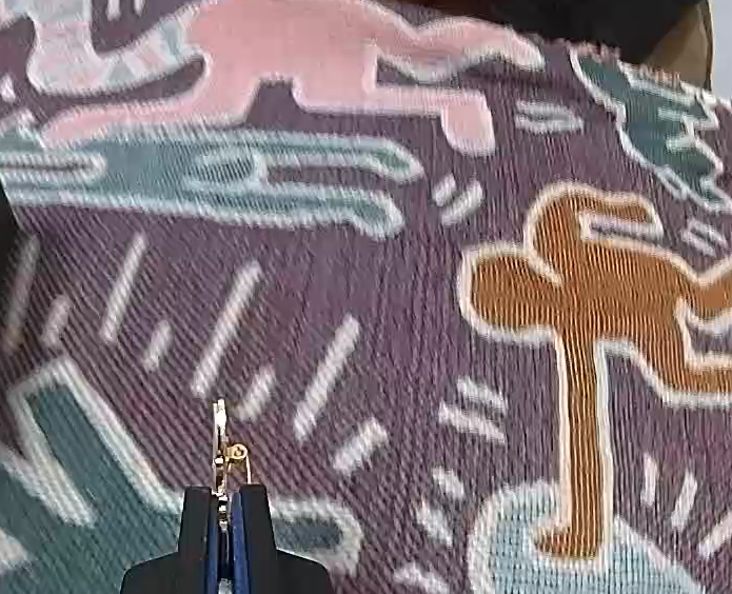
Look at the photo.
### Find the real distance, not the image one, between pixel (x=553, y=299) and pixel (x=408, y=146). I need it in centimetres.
10.8 cm.

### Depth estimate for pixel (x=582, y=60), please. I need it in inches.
14.7 in.

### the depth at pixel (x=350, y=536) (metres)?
0.191 m.

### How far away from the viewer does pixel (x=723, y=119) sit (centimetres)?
37.0 cm.

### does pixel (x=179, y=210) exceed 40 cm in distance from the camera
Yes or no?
No.

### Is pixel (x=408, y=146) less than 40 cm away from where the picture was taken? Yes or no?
Yes.

